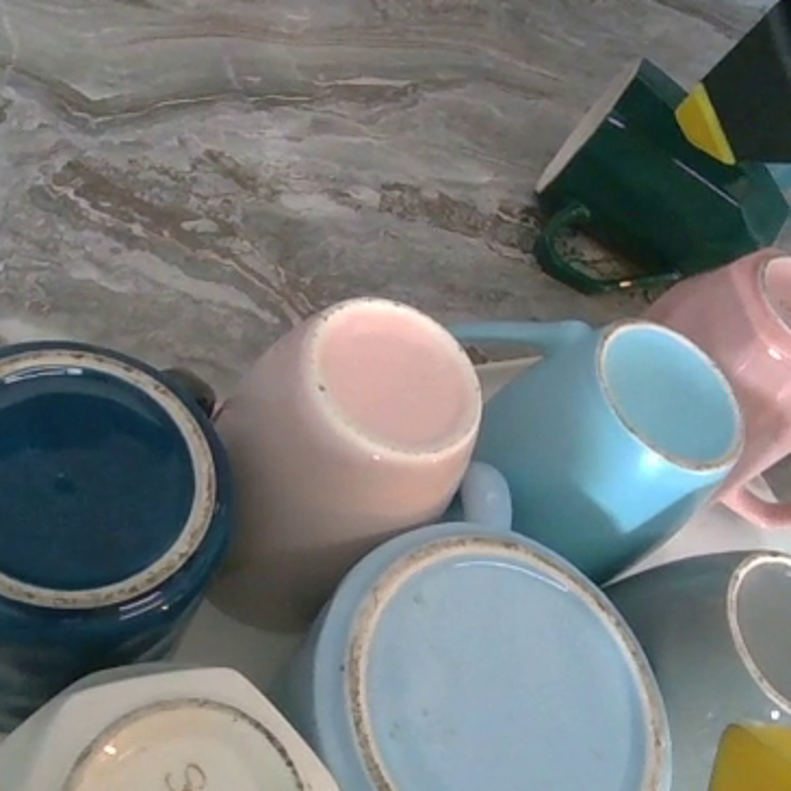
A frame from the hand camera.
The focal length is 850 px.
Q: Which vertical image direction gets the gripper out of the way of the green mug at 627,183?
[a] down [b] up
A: [a]
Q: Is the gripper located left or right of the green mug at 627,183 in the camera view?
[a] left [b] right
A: [a]
